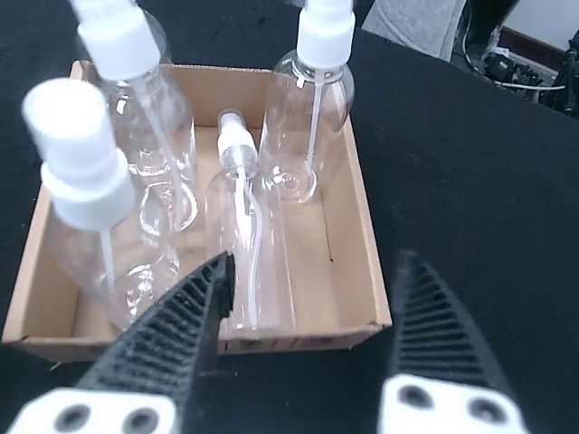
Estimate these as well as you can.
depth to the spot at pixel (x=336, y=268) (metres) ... 0.234
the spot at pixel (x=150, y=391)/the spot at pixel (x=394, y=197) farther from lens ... spot at pixel (x=394, y=197)
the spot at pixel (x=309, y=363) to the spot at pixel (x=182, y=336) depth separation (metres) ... 0.115
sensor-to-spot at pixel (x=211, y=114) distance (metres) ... 0.271
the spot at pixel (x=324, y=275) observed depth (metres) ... 0.237
